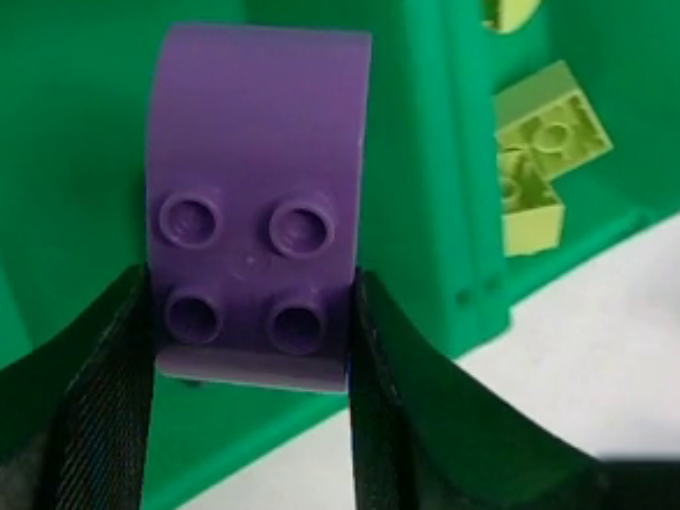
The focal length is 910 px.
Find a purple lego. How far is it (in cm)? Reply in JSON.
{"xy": [258, 105], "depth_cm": 13.4}
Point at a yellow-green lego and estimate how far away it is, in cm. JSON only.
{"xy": [548, 117], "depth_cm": 31.3}
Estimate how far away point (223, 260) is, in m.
0.141
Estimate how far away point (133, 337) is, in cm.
12.2
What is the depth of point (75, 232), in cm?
25.6
